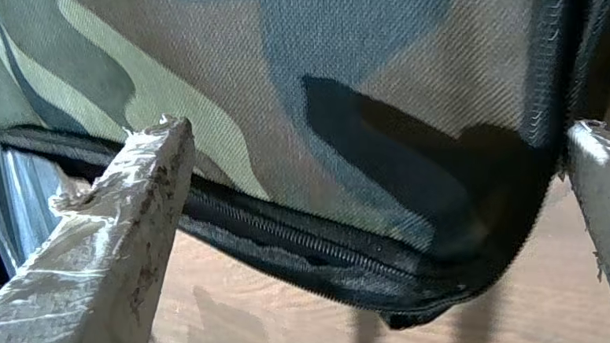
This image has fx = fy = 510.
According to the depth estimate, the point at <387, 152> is 15 centimeters from the camera.
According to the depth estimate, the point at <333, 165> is 17 centimeters from the camera.
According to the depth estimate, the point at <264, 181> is 19 centimeters from the camera.
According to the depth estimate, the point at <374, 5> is 14 centimeters from the camera.
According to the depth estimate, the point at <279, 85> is 16 centimeters from the camera.
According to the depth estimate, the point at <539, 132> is 13 centimeters from the camera.
